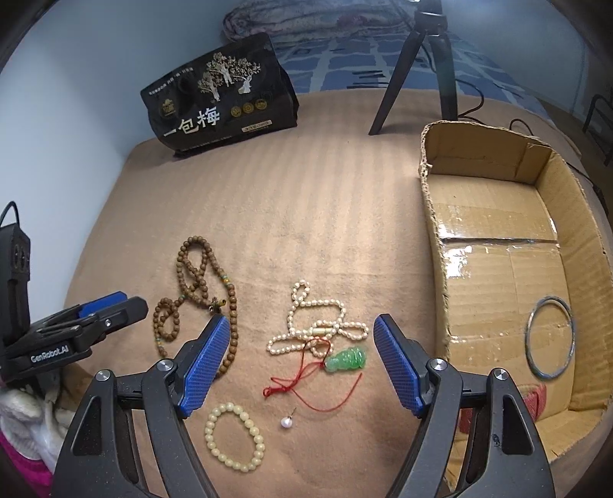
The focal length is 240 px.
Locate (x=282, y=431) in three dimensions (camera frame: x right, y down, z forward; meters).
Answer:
(-0.014, 0.131, 0.140)

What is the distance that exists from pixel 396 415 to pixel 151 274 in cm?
29.2

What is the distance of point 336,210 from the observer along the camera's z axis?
0.216 metres

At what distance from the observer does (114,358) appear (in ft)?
0.683

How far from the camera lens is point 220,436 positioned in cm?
14.5

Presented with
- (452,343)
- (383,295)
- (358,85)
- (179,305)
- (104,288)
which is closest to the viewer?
(452,343)

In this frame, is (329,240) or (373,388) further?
(329,240)

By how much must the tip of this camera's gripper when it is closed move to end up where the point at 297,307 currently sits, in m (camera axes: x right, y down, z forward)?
(-0.005, 0.005, 0.055)

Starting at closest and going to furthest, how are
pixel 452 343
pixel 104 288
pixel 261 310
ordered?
pixel 452 343 < pixel 261 310 < pixel 104 288

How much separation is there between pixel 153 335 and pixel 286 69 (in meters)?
0.640

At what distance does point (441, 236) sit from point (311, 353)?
0.452 ft

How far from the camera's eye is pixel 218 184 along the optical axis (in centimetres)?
28.5

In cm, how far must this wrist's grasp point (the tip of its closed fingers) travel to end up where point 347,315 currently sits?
5.3

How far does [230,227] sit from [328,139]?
16.1 centimetres

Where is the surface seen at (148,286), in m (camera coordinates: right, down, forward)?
(-0.185, 0.038, 0.240)

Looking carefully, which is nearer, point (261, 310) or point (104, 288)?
point (261, 310)

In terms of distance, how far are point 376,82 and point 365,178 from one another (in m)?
0.291

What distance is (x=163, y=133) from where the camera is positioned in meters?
0.303

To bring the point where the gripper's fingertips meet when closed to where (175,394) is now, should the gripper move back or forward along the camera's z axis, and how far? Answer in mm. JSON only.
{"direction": "back", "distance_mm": 69}

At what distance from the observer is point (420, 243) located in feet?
0.586

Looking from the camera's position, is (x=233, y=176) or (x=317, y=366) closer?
(x=317, y=366)

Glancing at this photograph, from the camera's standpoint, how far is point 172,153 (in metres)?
0.380

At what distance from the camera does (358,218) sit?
0.206 metres

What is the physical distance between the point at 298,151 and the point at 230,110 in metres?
0.125

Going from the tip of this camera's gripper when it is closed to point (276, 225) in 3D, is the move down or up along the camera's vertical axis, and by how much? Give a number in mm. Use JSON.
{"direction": "up", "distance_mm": 65}

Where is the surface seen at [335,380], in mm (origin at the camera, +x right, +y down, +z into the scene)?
(24, 89, 149)

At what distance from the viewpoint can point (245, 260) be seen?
0.218m
